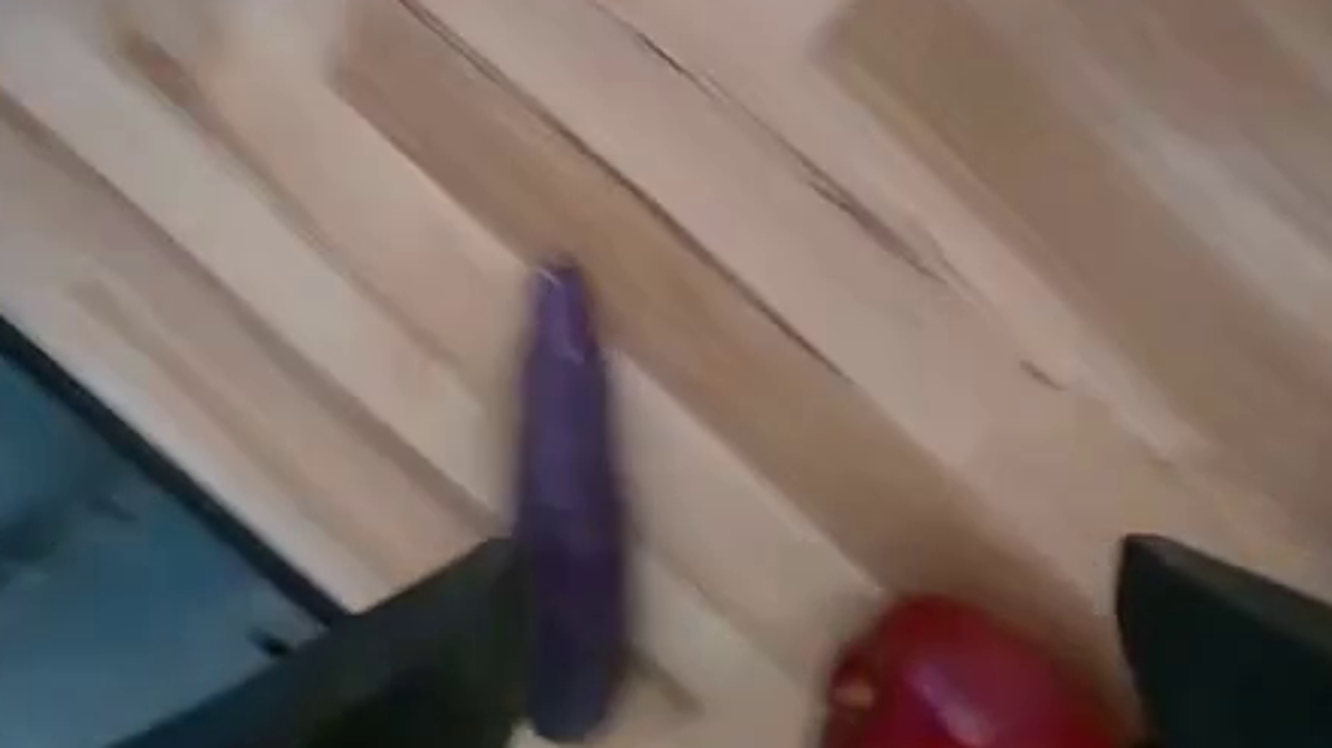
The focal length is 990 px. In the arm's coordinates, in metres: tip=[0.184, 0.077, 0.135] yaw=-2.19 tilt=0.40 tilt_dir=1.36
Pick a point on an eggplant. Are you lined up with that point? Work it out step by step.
Eggplant: at (570, 513)
Where the gripper would land: (1022, 206)
Gap right in the image ≈ -0.113 m
Gap up in the image ≈ -0.096 m
Image right, in the arm's axes = (cos(yaw), sin(yaw)) = (cos(-2.19), sin(-2.19)) = (-0.580, -0.814)
Image up, in the arm's axes = (-sin(yaw), cos(yaw)) = (0.814, -0.580)
Move = gap right · image right + gap up · image up = -0.113 · (-0.580, -0.814) + (-0.096) · (0.814, -0.580) = (-0.013, 0.148) m
Target = tip + move = (0.184, 0.077) + (-0.013, 0.148) = (0.171, 0.225) m
Length of the move = √((-0.013)² + 0.148²) = 0.149 m
Lined up (within 0.02 m)? 0.149 ≥ 0.02, so no
